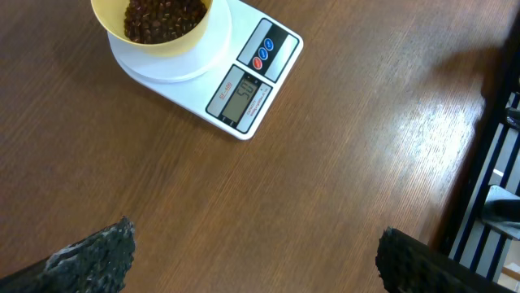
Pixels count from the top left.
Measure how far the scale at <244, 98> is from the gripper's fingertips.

about 23.6 centimeters

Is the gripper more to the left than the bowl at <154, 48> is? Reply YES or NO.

NO

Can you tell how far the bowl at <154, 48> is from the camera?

about 25.5 centimeters

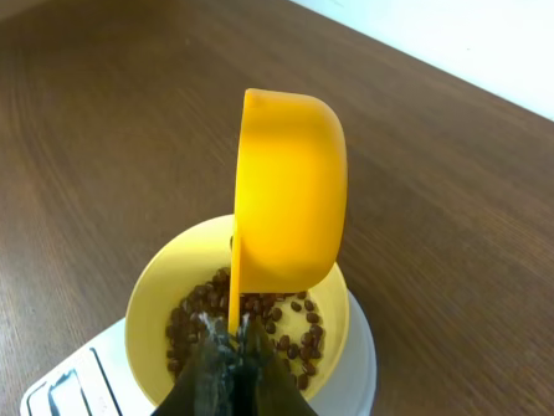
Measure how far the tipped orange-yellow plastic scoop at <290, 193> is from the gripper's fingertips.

about 3.7 centimeters

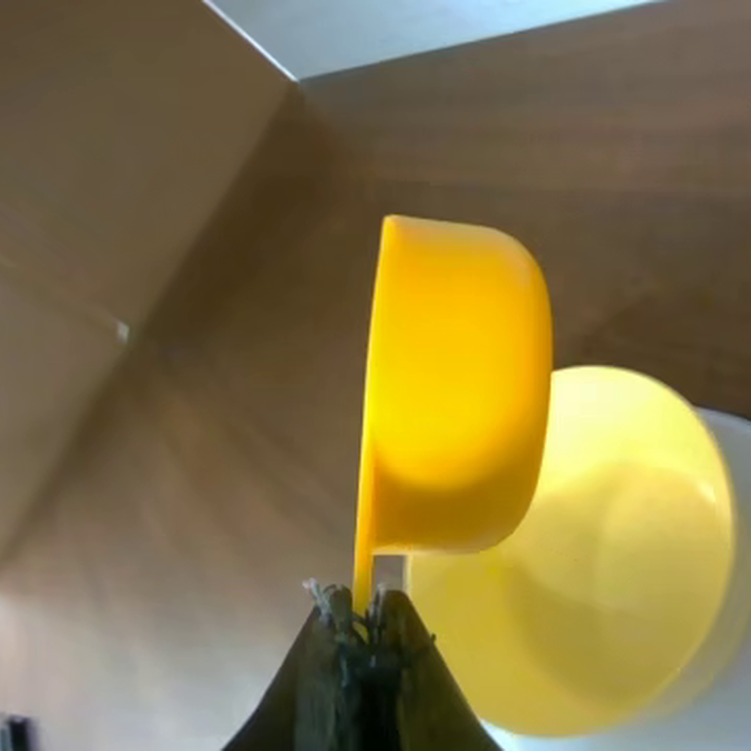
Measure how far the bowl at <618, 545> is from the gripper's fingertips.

about 17.7 centimeters

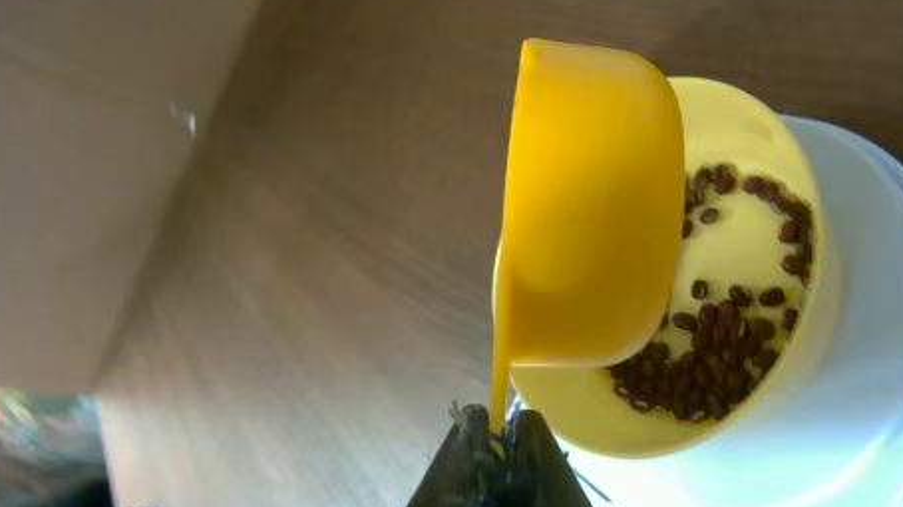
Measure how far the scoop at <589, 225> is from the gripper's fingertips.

about 3.4 centimeters

